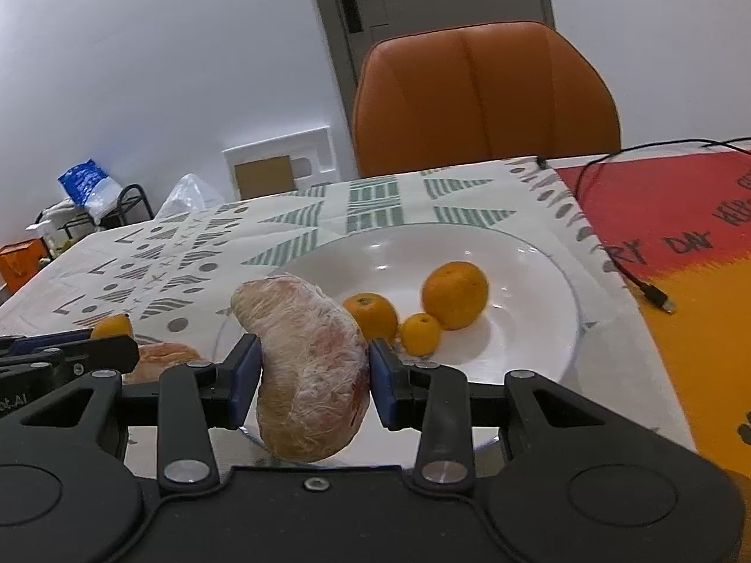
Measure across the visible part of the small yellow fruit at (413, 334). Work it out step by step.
True span ≈ 2.4 cm
Edge pixels: (399, 334), (441, 334)
Apparent span = 441 − 399 = 42 px
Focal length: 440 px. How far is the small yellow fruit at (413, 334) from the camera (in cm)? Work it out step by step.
Distance from the camera = focal length × true span ÷ apparent span = 440 × 2.4 ÷ 42 = 25.1 cm
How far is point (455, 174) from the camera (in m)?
0.483
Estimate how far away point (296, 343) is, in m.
0.130
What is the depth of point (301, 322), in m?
0.136
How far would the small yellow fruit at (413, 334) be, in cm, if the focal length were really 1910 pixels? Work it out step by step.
Distance from the camera = focal length × true span ÷ apparent span = 1910 × 2.4 ÷ 42 = 109.1 cm
